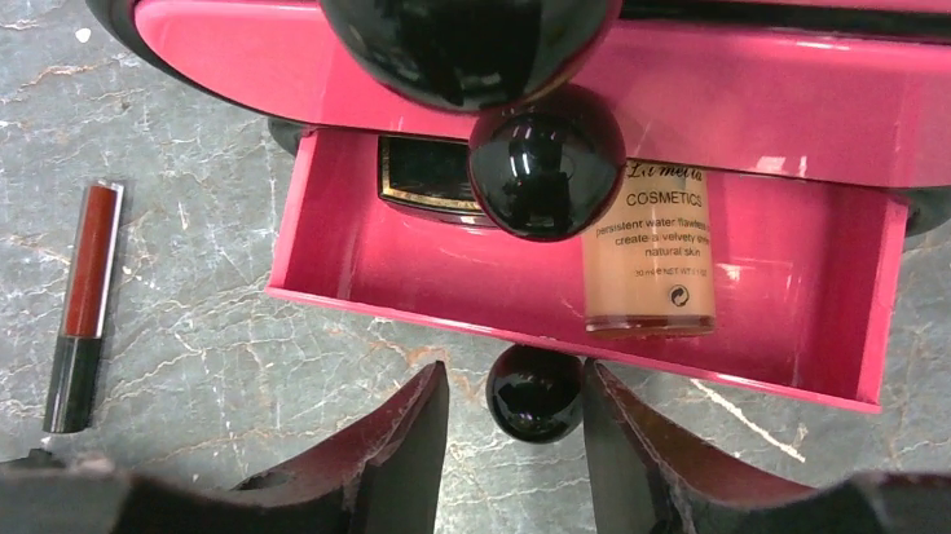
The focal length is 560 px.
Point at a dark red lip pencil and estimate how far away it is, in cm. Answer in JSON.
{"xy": [75, 367], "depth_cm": 22.1}
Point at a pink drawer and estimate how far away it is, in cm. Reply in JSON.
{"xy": [806, 235], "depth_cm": 17.7}
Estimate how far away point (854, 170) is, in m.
0.117
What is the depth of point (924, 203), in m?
0.139
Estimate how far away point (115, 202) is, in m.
0.232
